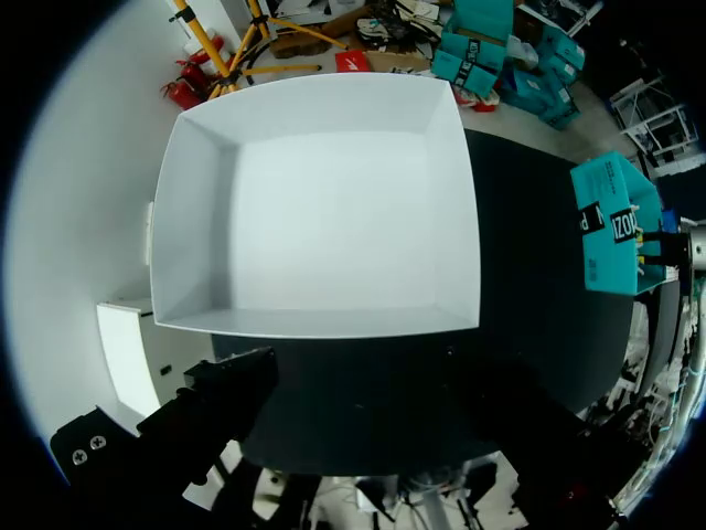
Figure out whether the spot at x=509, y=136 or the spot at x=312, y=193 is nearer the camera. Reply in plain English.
When the spot at x=312, y=193 and the spot at x=509, y=136 are compared by distance to the camera, the closer is the spot at x=312, y=193.
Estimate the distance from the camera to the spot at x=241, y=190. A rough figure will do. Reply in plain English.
From where the picture was taken, the spot at x=241, y=190 is about 13 inches away.
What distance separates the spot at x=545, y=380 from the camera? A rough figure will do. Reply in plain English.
The distance from the camera to the spot at x=545, y=380 is 14 inches.
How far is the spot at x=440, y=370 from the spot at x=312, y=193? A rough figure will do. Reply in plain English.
The spot at x=440, y=370 and the spot at x=312, y=193 sit about 14 inches from each other.
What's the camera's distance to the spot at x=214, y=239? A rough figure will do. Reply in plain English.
In camera coordinates, the spot at x=214, y=239 has a depth of 14 inches.
